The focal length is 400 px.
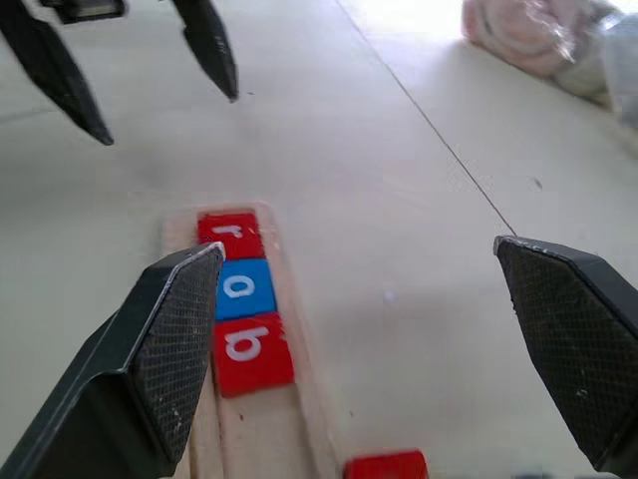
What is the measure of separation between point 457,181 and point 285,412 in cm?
20.1

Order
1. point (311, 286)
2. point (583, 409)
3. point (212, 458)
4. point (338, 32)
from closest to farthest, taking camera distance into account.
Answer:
point (583, 409), point (212, 458), point (311, 286), point (338, 32)

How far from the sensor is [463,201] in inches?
10.58

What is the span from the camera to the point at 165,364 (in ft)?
0.22

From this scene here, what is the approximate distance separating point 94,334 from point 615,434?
0.09 m

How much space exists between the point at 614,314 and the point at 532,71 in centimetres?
43.0

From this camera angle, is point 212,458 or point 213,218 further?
point 213,218

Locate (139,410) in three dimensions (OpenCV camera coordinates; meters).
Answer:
(-0.027, 0.026, 0.060)

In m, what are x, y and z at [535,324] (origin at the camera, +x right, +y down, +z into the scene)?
(0.048, 0.018, 0.084)

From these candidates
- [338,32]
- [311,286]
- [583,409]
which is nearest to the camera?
[583,409]

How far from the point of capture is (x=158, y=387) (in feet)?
0.21

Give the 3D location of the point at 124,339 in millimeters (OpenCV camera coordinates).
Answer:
(-29, 15, 60)

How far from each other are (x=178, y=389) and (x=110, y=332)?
0.056ft

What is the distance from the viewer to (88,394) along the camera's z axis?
54 millimetres

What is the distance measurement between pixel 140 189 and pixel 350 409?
0.17m

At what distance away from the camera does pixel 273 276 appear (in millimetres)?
209

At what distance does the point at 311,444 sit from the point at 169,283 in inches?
4.52

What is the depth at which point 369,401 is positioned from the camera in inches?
6.72

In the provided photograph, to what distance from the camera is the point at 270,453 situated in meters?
0.15

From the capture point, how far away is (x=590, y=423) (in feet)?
0.22

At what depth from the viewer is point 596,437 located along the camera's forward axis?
6.5cm

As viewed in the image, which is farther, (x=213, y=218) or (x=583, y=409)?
(x=213, y=218)

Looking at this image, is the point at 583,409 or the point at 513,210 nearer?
the point at 583,409
